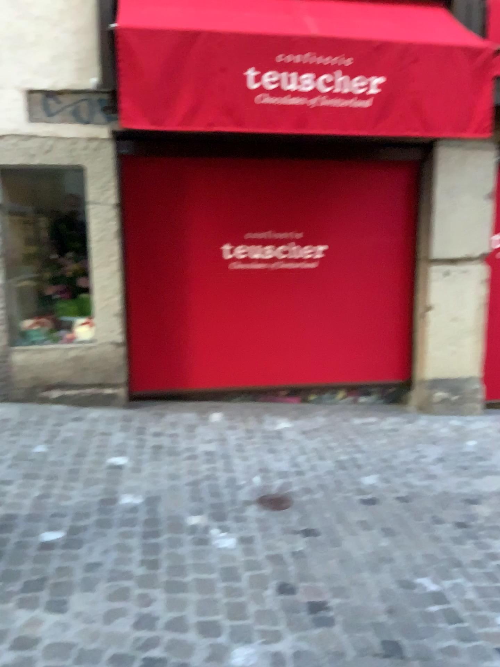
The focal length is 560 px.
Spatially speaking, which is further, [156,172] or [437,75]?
[156,172]

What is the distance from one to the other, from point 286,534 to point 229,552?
0.33 metres

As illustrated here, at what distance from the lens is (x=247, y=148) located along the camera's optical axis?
162 inches

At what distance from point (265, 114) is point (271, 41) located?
454mm

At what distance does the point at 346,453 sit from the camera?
3.71m

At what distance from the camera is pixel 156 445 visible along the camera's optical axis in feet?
11.7

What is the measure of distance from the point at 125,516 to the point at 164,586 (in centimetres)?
57

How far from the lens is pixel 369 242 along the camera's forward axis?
4.60m

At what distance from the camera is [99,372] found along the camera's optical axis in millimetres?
4172

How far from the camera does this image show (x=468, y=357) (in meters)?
4.63

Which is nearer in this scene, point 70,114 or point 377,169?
point 70,114

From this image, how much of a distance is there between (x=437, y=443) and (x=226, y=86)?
2.79 metres

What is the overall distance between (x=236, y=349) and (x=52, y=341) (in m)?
1.42

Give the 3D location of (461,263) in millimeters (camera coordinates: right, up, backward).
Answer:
(1705, 507, -4496)

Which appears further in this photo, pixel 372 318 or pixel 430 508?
pixel 372 318

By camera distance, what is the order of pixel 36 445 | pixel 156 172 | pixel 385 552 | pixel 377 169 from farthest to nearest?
1. pixel 377 169
2. pixel 156 172
3. pixel 36 445
4. pixel 385 552

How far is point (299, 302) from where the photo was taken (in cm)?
456

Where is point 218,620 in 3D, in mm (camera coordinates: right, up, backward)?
(-108, -1054, -2006)

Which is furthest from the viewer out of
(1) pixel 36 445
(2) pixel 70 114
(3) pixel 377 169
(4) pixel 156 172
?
(3) pixel 377 169

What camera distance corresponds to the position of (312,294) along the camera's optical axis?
4574mm

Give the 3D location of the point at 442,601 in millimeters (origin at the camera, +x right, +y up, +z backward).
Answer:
(767, -1091, -2213)

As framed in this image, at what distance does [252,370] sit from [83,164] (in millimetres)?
2019

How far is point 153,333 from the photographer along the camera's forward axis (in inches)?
172
